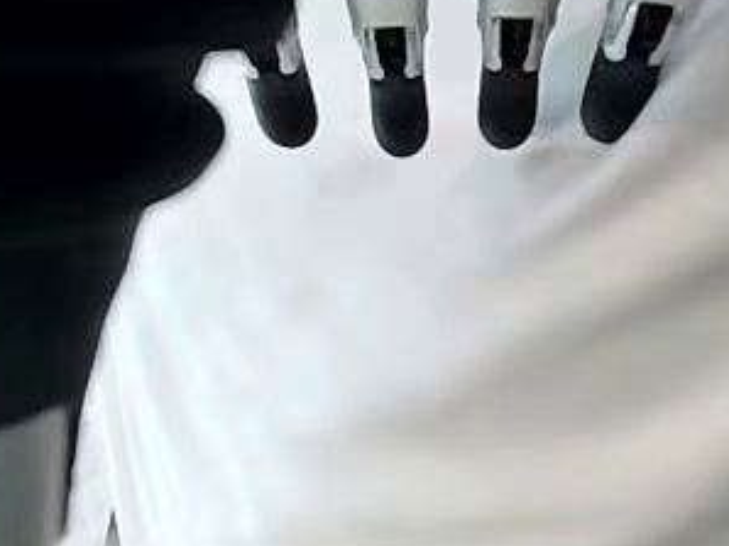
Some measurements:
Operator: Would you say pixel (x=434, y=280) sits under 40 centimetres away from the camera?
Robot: Yep.
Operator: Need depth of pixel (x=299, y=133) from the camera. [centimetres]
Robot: 15.9 centimetres.
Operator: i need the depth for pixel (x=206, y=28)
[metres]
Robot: 0.067 metres.
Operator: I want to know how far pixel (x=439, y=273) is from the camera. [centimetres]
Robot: 21.1 centimetres.
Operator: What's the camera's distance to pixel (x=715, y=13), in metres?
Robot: 0.152 metres.
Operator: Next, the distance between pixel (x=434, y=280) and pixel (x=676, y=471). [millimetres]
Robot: 79 millimetres.
